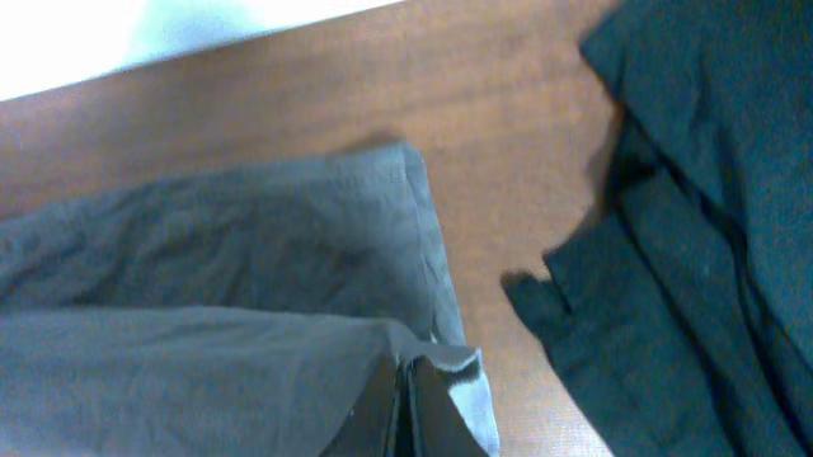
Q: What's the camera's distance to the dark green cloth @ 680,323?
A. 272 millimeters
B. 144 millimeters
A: A. 272 millimeters
